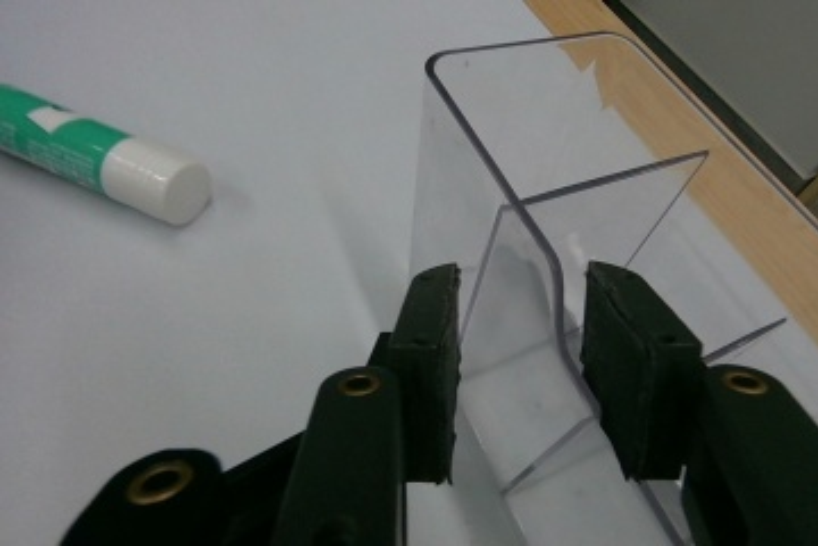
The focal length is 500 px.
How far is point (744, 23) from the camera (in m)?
1.138
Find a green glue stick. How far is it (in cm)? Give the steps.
Location: (121, 164)
Edge pixels: (86, 186), (111, 127)
Size in pixels = sqrt((111 - 86)^2 + (186 - 127)^2) = 64 px
Physical size: about 2.3 cm
Depth = focal length * physical size / size in pixels = 500 * 2.3 / 64 = 18.0 cm
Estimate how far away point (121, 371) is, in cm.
15.8
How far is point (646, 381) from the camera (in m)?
0.074
